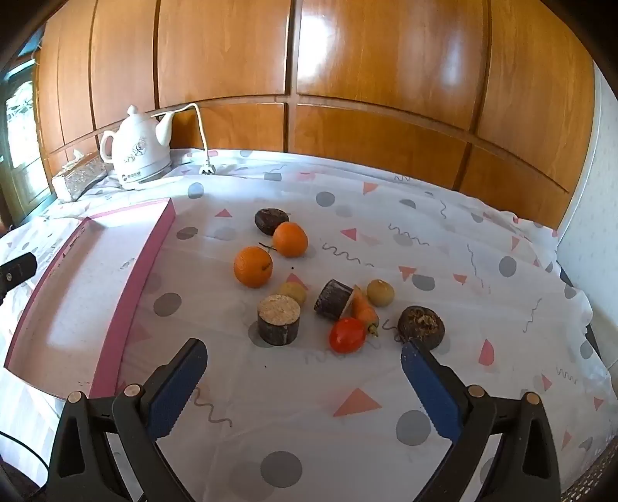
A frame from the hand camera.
To set a cup down right next to the white kettle, which side of the image should it go on, left or right?

left

If a sheet slid horizontally across the camera's lens and covered the orange at <252, 263> before the white kettle, which side did it come in from, right or left?

right

First claim: the white kettle is nearer the camera than the orange at <252, 263>. Second claim: the orange at <252, 263> is nearer the camera than the white kettle. Which is false, the first claim or the second claim?

the first claim

In pixel coordinates where y counts downward from the top row, which of the white kettle or the cut dark stub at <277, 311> has the smaller y value?

the white kettle

